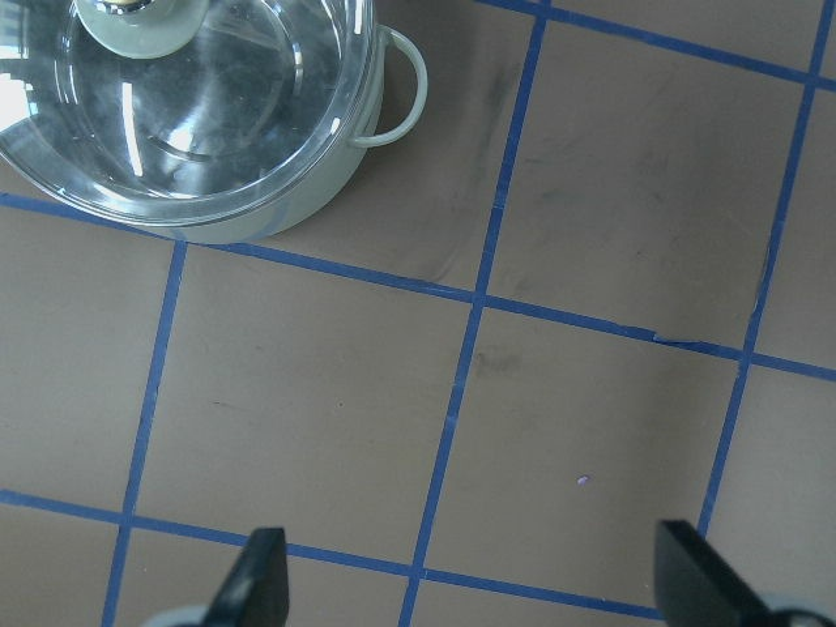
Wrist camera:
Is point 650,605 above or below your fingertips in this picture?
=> below
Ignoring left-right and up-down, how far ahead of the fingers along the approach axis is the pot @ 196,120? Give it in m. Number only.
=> 0.265
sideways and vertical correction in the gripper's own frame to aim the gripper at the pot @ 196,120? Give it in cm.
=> 16.5 to the left, then 16.5 up
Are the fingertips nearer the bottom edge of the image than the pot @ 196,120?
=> yes
